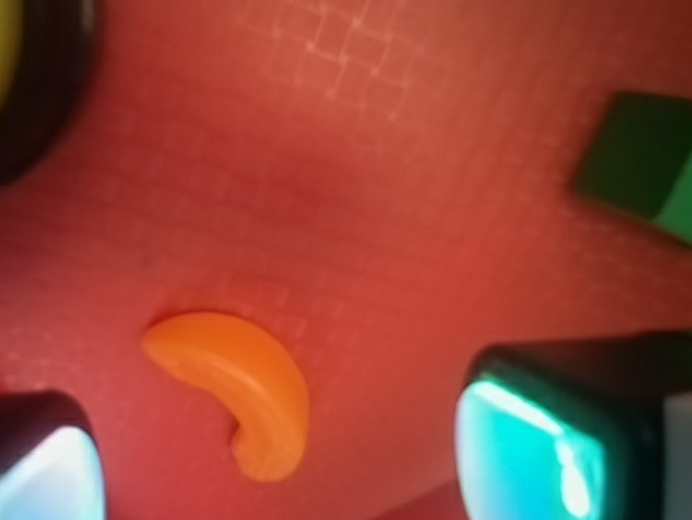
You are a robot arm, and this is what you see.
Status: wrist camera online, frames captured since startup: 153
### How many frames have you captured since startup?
I have captured 153 frames since startup.

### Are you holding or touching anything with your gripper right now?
No, nothing is in my gripper or touching it.

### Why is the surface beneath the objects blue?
It isn't blue; it's red.

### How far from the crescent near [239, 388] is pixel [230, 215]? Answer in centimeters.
About 4.8 centimeters

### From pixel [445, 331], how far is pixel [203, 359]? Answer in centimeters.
About 7.9 centimeters

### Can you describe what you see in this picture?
A curved orange piece lies on a red textured surface between my gripper's fingertips, with part of a green object at the right edge and a dark, rounded object with some yellow in the top left corner.

